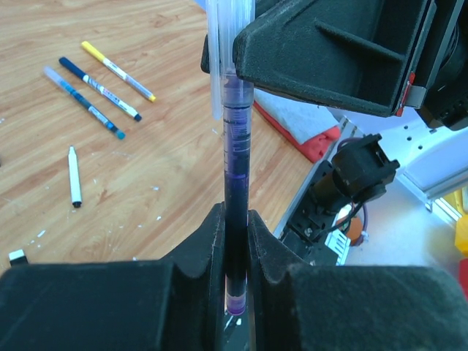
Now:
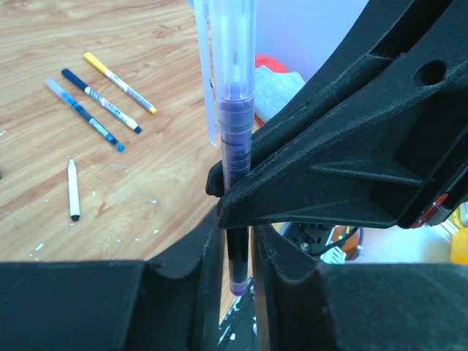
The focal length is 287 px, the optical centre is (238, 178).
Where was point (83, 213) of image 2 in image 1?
[85, 200]
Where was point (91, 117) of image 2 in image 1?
[90, 105]
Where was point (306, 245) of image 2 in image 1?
[310, 231]
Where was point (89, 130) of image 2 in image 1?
[89, 118]
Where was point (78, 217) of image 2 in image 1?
[80, 204]
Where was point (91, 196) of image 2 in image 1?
[92, 183]
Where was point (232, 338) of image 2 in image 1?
[238, 324]
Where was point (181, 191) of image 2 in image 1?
[183, 178]
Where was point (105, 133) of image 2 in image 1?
[105, 121]
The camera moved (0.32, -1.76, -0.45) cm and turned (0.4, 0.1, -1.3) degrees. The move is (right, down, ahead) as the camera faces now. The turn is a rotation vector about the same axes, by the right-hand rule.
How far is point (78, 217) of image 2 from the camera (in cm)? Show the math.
Same point in image 1: (80, 204)
Lens distortion: small
Corrected for the turn = (80, 204) rotated by (-0.4, -0.1, 1.3) degrees = (79, 202)
Shift in y = 202 - 217 = -15 px
Pixels from centre = 202 - 178 = 24 px
Depth = (focal length × move down - pixels from centre × move ahead) / shift = (287 × (-1.76) - 24 × (-0.45)) / (-15) = (-505.12 - (-10.8)) / (-15) = -494.32 / (-15) = 33.0 cm
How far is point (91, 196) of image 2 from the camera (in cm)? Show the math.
Same point in image 1: (92, 183)
Lens distortion: small
Corrected for the turn = (92, 183) rotated by (-0.4, -0.1, 1.3) degrees = (91, 182)
Shift in y = 182 - 196 = -14 px
Pixels from centre = 182 - 178 = 4 px
Depth = (focal length × move down - pixels from centre × move ahead) / shift = (287 × (-1.76) - 4 × (-0.45)) / (-14) = (-505.12 - (-1.8)) / (-14) = -503.32 / (-14) = 36.0 cm
